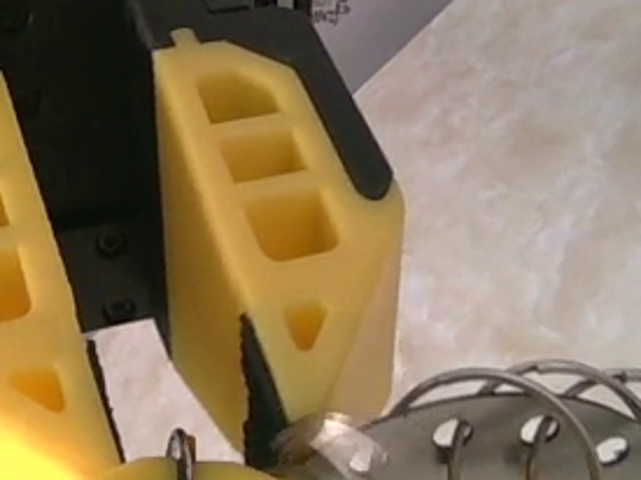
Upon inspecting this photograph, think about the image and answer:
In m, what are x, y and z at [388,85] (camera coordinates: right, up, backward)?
(0.051, 0.120, -0.716)

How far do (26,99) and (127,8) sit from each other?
0.02 meters

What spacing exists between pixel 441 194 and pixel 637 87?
0.13 metres

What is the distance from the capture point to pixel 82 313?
168 mm

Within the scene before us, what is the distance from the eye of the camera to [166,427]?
612mm

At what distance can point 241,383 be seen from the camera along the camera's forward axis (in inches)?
4.58

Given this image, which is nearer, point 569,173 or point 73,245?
point 73,245

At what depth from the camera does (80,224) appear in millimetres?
162

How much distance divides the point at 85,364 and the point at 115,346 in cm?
66.4

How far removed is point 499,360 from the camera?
0.46m

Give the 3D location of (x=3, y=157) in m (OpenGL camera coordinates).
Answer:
(-0.041, 0.011, -0.113)

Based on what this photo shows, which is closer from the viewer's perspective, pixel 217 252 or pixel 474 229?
pixel 217 252

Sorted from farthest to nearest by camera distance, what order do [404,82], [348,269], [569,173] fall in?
[404,82]
[569,173]
[348,269]

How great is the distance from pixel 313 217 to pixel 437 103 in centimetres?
54.4

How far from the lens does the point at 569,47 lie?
587 mm

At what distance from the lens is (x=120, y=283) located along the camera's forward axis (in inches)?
6.65

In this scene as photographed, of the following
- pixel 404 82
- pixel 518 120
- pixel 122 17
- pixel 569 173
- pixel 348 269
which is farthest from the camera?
pixel 404 82

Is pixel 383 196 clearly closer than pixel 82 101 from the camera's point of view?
Yes

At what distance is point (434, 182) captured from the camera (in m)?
0.59

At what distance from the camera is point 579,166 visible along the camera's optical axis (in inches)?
20.05

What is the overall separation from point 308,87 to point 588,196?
385 millimetres

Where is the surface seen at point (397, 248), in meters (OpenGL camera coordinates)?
(0.009, -0.001, -0.119)

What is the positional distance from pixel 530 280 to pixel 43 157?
363mm
